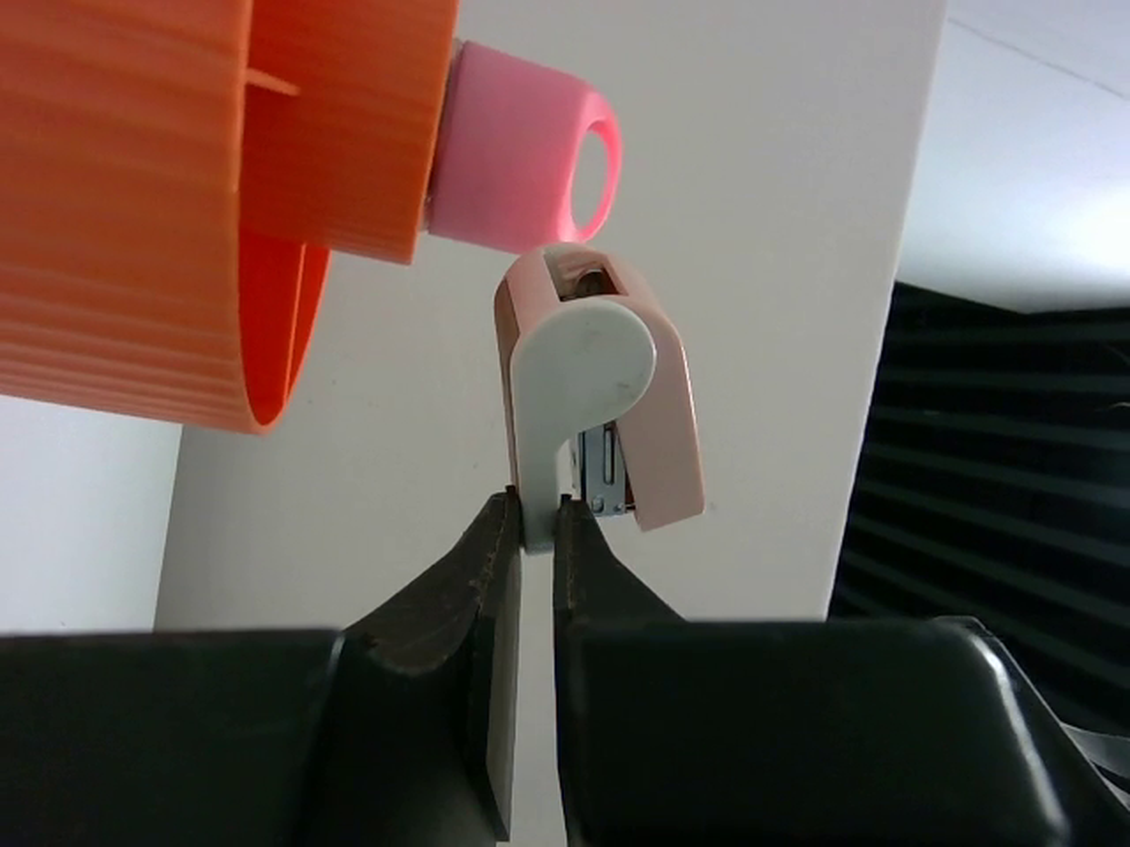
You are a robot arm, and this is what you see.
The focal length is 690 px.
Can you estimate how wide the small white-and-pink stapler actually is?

The small white-and-pink stapler: about 3.5 centimetres.

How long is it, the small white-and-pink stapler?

It measures roughly 5.8 centimetres.

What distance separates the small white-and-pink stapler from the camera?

Its depth is about 12.1 centimetres.

